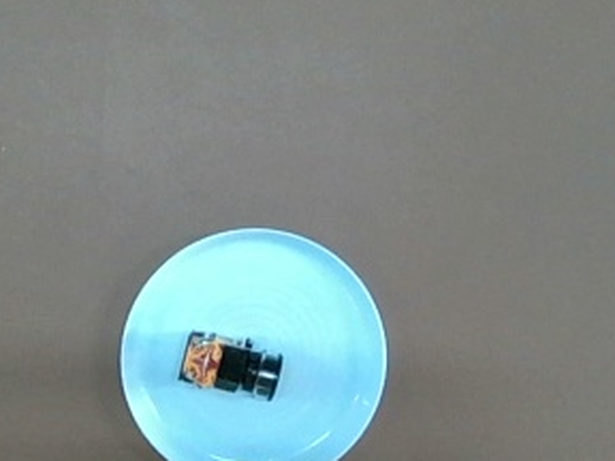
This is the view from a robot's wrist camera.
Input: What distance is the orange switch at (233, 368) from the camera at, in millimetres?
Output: It's 550 millimetres away.
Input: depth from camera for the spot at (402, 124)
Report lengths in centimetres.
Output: The depth is 59.8 centimetres.
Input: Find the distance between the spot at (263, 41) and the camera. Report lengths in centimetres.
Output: Estimated at 58.2 centimetres.
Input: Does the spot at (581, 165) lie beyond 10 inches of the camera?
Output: Yes.
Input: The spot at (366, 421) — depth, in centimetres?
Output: Estimated at 58.4 centimetres.
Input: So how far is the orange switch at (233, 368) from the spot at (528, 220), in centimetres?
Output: They're about 23.6 centimetres apart.
